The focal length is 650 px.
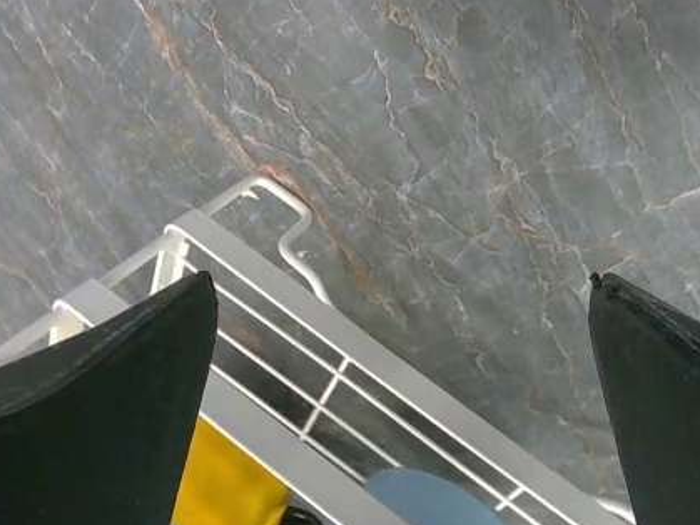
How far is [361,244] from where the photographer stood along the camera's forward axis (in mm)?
291

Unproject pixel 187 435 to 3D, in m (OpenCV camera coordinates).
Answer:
(-0.032, 0.035, 0.136)

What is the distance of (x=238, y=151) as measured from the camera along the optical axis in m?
0.30

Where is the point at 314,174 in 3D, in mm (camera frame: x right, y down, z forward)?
(-15, -38, 284)

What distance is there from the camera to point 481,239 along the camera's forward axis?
25.6 cm

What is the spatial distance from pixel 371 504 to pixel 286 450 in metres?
0.03

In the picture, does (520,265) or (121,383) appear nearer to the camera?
(121,383)

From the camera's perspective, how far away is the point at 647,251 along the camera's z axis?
0.22 m

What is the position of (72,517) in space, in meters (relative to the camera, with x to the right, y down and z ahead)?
(-0.036, 0.034, 0.091)

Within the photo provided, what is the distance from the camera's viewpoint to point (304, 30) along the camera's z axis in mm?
250

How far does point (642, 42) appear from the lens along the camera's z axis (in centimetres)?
18.8

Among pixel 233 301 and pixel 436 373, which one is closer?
pixel 436 373

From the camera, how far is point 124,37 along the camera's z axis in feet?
0.99

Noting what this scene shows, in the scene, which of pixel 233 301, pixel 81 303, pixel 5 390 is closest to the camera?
pixel 5 390

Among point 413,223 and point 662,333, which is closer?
point 662,333

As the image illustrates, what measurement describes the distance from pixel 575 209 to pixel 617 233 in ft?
0.06

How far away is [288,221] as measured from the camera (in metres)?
0.31

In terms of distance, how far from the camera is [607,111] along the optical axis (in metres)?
0.20

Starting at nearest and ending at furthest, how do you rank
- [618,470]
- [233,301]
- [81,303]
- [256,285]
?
[81,303] → [256,285] → [618,470] → [233,301]

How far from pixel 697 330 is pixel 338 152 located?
0.612 feet

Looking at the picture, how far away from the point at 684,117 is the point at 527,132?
0.05m

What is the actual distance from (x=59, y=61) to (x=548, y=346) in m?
0.27

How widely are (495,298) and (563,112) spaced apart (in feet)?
0.28
